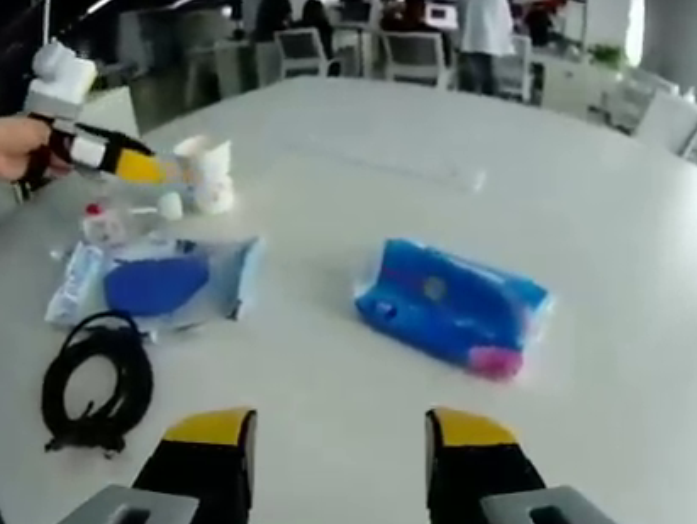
which nearer the blue wipes pack at (451, 302) vs point (414, 107) ... the blue wipes pack at (451, 302)
the blue pouch at (172, 282) distance from lens ... 29.4 cm
point (275, 316) camera distance ... 27.5 cm
nearer of point (214, 333) and the cup at (206, 170) ... point (214, 333)
point (199, 7) depth (from camera) ... 369.8 cm
point (457, 114) observed depth ... 72.4 cm
distance camera to point (306, 190) ... 44.0 cm
point (421, 33) depth value ... 215.6 cm
